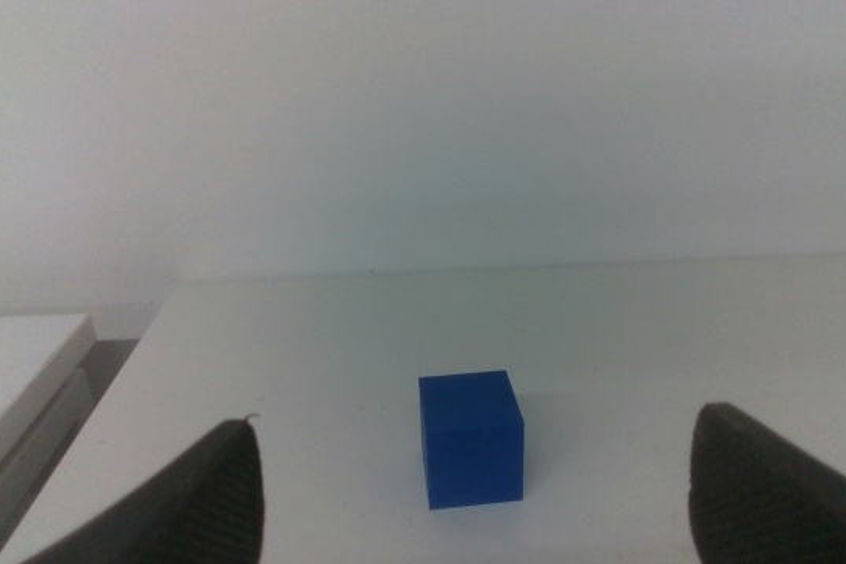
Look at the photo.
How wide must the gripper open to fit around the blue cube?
~5.0 cm
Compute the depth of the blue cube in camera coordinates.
~35.5 cm
